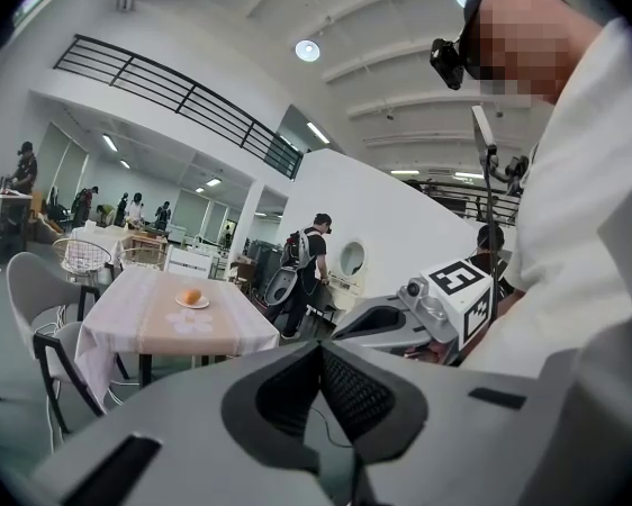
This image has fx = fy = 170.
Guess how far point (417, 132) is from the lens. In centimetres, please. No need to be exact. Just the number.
430

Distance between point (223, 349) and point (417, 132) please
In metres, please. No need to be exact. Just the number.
6.71

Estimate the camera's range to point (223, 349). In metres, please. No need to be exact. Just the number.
0.49

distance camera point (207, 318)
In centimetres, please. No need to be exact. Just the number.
58

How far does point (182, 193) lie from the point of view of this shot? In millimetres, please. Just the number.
4923

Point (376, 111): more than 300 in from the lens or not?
Nope.

